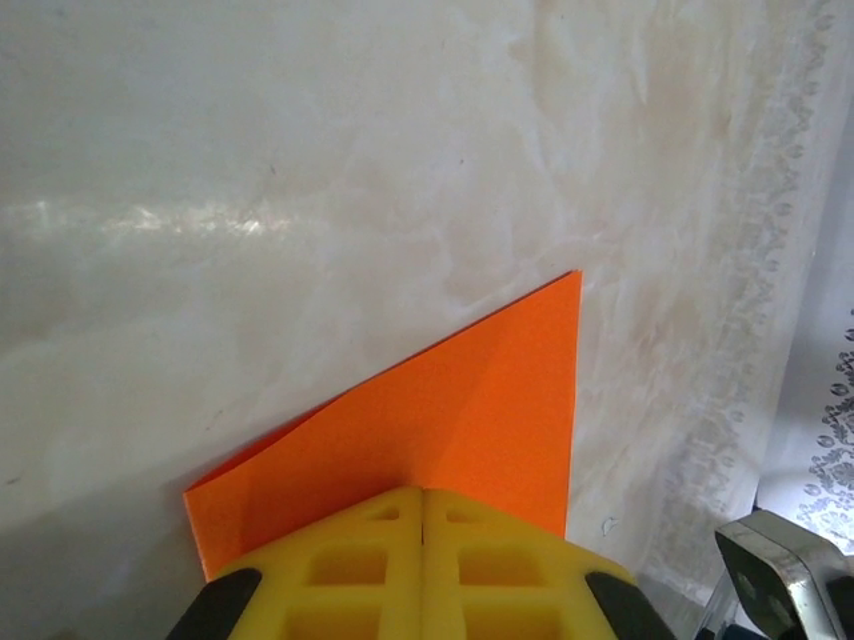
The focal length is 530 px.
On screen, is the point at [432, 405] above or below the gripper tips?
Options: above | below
above
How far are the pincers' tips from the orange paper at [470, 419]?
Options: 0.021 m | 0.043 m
0.021 m
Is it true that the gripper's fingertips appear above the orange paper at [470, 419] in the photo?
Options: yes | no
no
